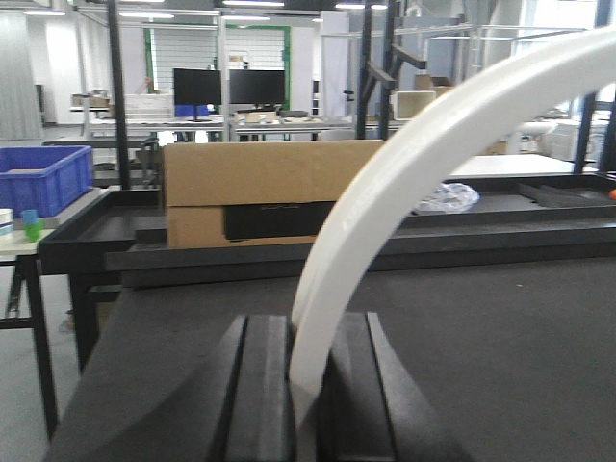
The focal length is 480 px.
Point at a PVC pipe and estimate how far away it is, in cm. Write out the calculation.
Position in the image: (385, 184)
Edges: (295, 334), (571, 36)
Size in pixels = √((571 - 295)² + (334 - 36)²) = 406 px
Actual size ≈ 7.3 cm
Distance from the camera = focal length × actual size / size in pixels = 480 × 7.3 / 406 = 8.6 cm
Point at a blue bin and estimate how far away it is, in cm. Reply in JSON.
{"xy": [43, 177], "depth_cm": 140.1}
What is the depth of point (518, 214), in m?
1.314
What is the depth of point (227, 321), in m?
0.834
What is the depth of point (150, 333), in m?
0.799
